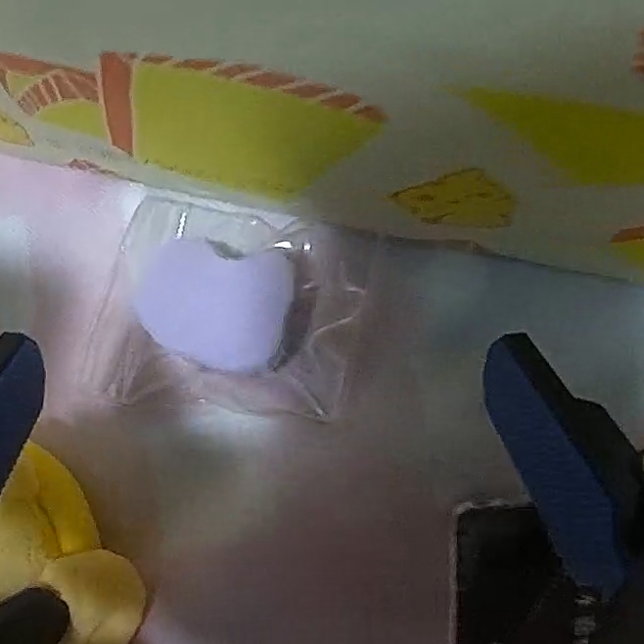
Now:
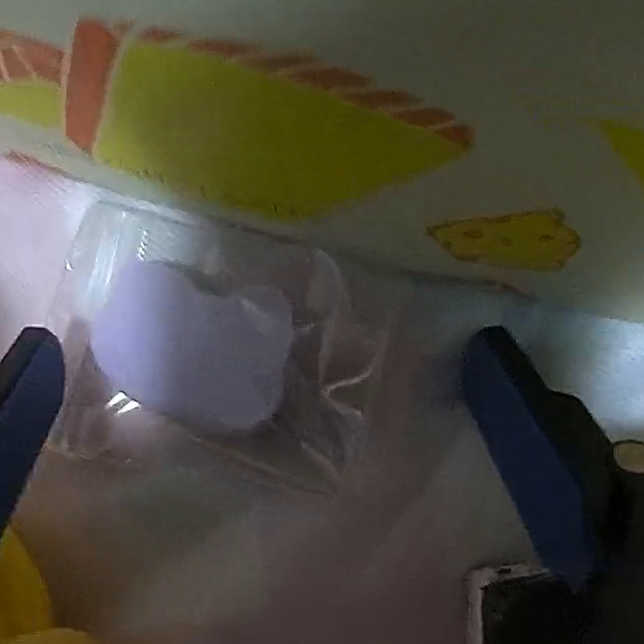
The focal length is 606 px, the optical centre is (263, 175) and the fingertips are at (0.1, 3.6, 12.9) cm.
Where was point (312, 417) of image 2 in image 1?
[308, 361]
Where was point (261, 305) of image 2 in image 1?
[269, 270]
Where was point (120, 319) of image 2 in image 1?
[161, 289]
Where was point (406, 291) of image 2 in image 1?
[390, 253]
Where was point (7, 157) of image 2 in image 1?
[70, 165]
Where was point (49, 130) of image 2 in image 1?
[99, 139]
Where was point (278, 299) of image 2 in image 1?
[283, 264]
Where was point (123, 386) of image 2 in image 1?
[161, 342]
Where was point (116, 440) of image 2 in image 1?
[154, 387]
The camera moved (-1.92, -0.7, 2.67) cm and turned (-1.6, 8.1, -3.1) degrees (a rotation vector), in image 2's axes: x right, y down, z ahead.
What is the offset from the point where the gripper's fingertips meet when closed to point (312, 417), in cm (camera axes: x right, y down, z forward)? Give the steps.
In image 1: (308, 361)
Lens distortion: significant, but it mostly cancels in the depth
Without the rotation = (308, 361) rotated by (1.6, -8.1, 3.1) degrees = (213, 343)
Shift in x = 213 − 312 = -99 px
Pixels from centre = 213 − 263 = -50 px
Depth = (focal length × move right − pixels from centre × move ahead) ÷ shift = (606 × (-1.92) − (-50) × 2.67) ÷ (-99) = (-1163.52 − (-133.5)) ÷ (-99) = -1030.02 ÷ (-99) = 10.4 cm
Right of the camera ≈ 0.9 cm
Down from the camera ≈ 4.4 cm
From the fingertips = (right, down, depth) − fingertips = (0.9, 4.4, 10.4) − (0.1, 3.6, 12.9) = (0.8, 0.8, -2.5) cm
If I closed now, would that point be between the fingertips? maybe
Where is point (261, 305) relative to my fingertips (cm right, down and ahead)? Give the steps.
In image 1: (269, 270)
Lens distortion: small
Without the rotation = (269, 270) rotated by (1.6, -8.1, 3.1) degrees = (178, 251)
Shift in x = 178 − 261 = -83 px
Pixels from centre = 178 − 263 = -85 px
Depth = (focal length × move right − pixels from centre × move ahead) ÷ shift = (606 × (-1.92) − (-85) × 2.67) ÷ (-83) = (-1163.52 − (-226.95)) ÷ (-83) = -936.57 ÷ (-83) = 11.3 cm
Right of the camera = (x − centre x) × depth ÷ focal length = (261 − 263) × 11.3 ÷ 606 = 0.0 cm
Down from the camera = (y − centre y) × depth ÷ focal length = (305 − 175) × 11.3 ÷ 606 = 2.4 cm
From the fingertips = (right, down, depth) − fingertips = (0.0, 2.4, 11.3) − (0.1, 3.6, 12.9) = (-0.1, -1.2, -1.6) cm
If I closed now, would that point be between the fingertips? maybe
